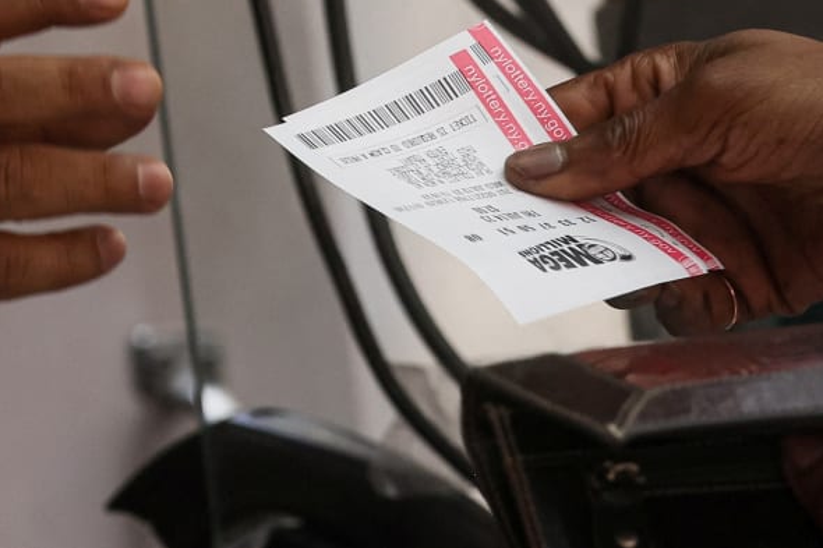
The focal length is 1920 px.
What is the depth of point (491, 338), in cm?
87.5
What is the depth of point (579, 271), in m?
0.603
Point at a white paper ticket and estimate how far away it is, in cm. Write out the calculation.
Location: (463, 187)
Endpoints: (342, 95), (693, 275)
Size in the image = √((693 - 342)² + (275 - 95)²) = 394 px
Real size ≈ 13.0 cm
Distance = focal length · real size / size in the image = 1920 · 13.0 / 394 = 63.4 cm
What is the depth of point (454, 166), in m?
0.636
